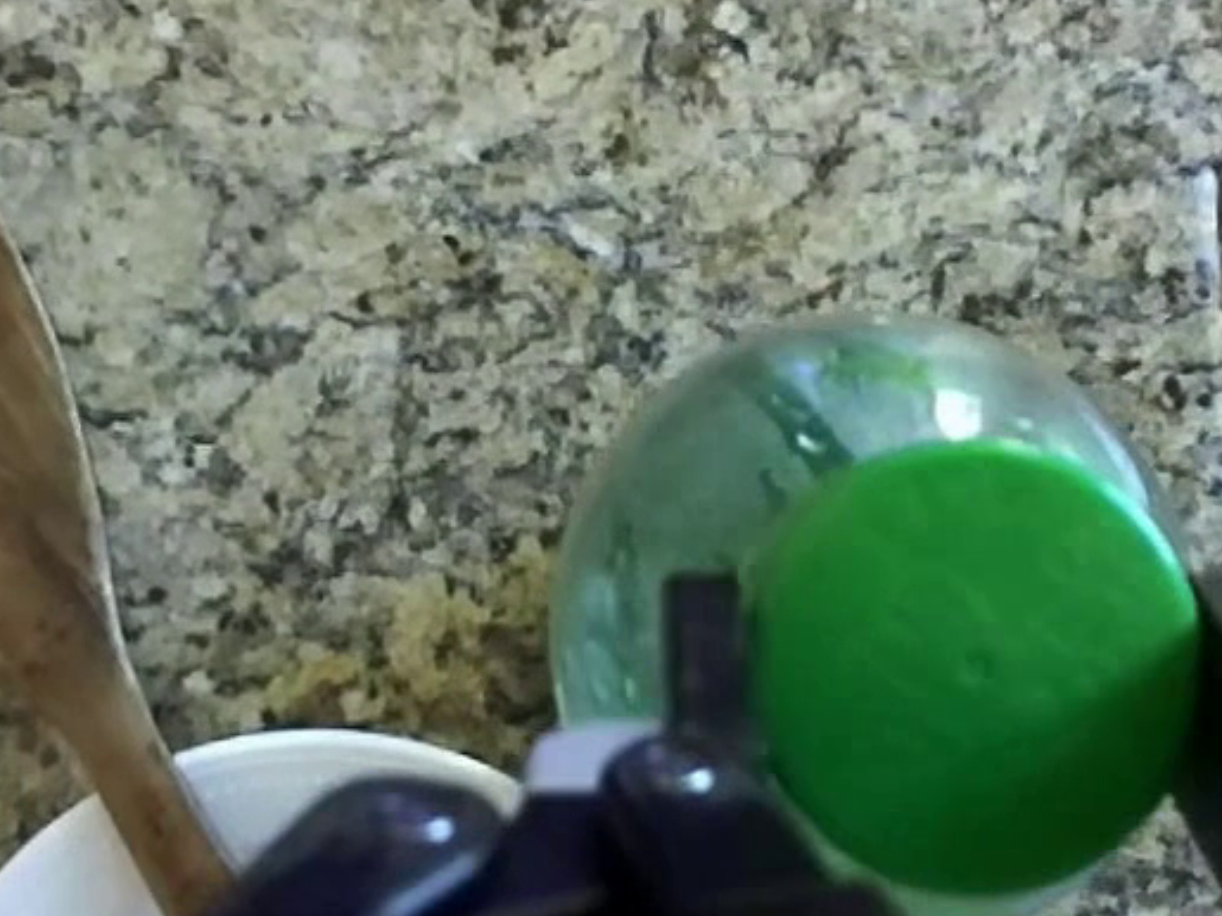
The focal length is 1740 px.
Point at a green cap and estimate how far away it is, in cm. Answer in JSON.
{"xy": [966, 575], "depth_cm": 15.8}
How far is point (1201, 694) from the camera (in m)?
0.158
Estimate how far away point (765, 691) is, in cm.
15.8
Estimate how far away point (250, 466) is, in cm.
40.5
